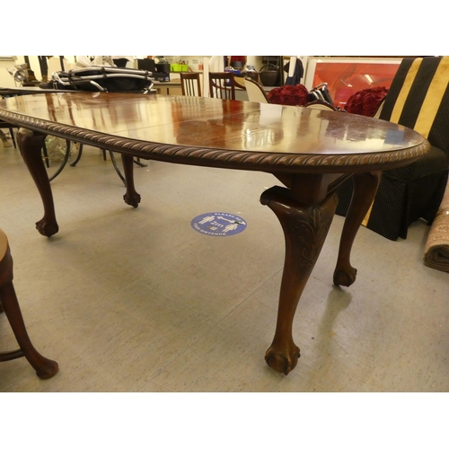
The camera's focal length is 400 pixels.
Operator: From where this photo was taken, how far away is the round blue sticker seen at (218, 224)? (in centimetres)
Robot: 201.1 centimetres
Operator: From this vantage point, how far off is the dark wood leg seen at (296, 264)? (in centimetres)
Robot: 113.2 centimetres
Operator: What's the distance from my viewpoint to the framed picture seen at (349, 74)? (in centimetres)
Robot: 380.4 centimetres
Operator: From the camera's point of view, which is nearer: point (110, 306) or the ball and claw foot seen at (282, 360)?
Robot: the ball and claw foot seen at (282, 360)
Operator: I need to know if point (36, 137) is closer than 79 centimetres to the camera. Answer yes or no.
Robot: no
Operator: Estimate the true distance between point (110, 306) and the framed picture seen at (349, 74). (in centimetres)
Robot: 333.3 centimetres
